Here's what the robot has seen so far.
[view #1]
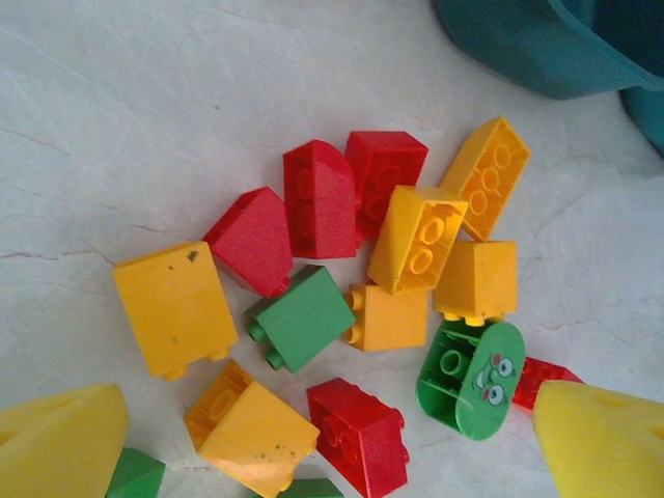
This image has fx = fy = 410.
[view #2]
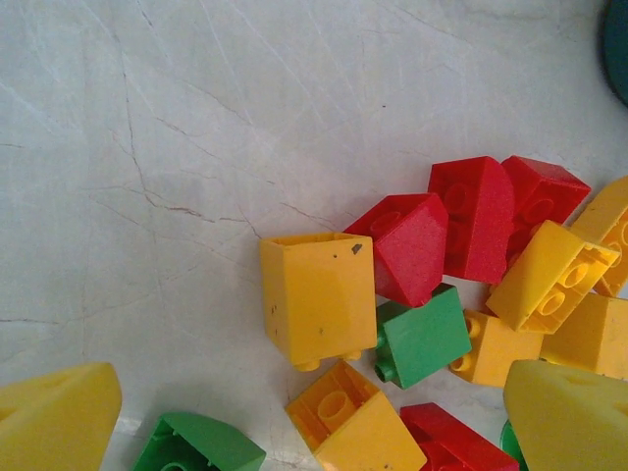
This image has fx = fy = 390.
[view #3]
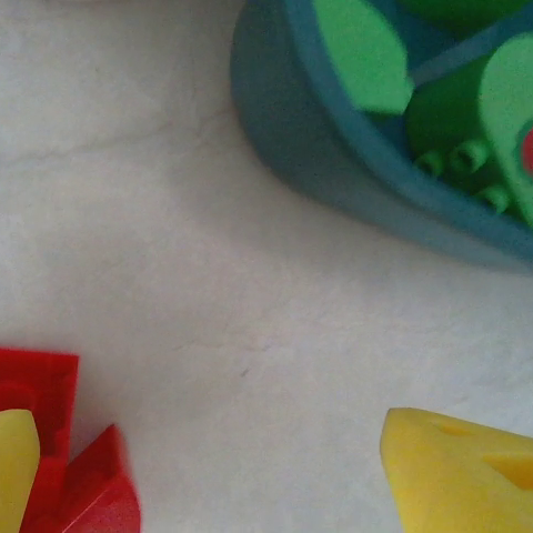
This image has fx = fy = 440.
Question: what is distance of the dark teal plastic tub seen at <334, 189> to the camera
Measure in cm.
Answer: 11.4cm

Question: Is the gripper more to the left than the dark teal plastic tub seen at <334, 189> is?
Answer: yes

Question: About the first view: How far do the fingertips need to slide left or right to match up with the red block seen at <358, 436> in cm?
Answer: right: 1.2cm

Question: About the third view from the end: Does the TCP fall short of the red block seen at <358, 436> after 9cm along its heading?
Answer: no

